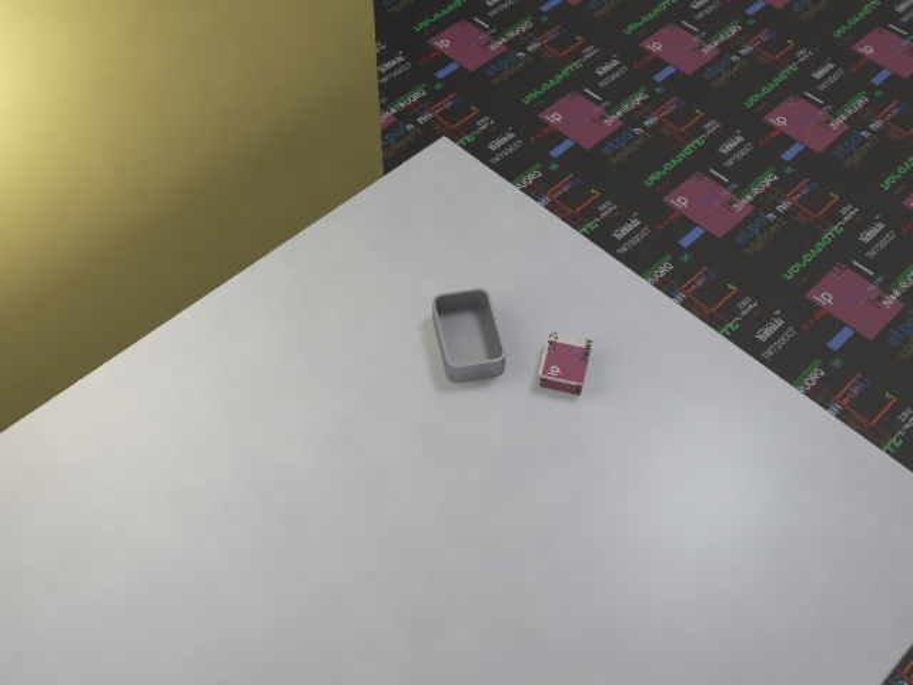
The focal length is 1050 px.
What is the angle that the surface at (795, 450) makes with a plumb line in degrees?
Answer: 90°
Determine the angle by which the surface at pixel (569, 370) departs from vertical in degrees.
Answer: 90°
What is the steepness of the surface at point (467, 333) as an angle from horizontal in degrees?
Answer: 0°
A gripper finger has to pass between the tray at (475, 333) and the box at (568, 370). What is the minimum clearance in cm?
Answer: 3.9 centimeters
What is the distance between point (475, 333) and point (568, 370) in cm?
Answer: 12.1 centimeters
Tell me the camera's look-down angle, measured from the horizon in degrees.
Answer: 54°
